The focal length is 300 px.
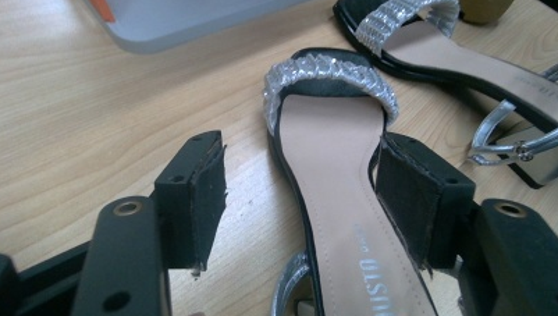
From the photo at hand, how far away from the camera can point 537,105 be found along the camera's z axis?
21.2 centimetres

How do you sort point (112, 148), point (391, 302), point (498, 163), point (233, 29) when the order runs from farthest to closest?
point (233, 29) → point (498, 163) → point (112, 148) → point (391, 302)

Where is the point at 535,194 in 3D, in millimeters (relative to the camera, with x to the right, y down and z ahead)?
(200, 28, 232)

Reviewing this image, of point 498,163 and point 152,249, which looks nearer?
point 152,249

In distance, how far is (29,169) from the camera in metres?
0.176

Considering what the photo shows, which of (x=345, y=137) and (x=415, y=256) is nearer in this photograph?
(x=415, y=256)

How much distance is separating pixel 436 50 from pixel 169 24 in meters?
0.234

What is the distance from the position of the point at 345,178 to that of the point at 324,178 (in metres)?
0.013

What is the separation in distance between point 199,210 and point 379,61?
9.41 inches

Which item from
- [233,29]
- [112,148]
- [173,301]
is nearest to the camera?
[173,301]

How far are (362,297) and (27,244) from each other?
0.168 metres

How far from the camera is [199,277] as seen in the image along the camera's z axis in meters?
0.163

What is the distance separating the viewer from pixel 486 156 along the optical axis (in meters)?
0.225

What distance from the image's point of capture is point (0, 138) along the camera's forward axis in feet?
0.596

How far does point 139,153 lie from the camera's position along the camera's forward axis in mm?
192

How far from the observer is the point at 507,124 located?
0.881 feet

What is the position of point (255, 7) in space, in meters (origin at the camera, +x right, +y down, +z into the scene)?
(-0.021, -0.136, 0.274)

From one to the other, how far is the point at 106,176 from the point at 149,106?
0.188ft

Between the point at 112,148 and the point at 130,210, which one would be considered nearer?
the point at 130,210

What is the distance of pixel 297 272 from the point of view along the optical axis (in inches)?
5.09

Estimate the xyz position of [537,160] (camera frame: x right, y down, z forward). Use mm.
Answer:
(194, 2, 222)

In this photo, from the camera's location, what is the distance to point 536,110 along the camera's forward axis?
20.9 cm
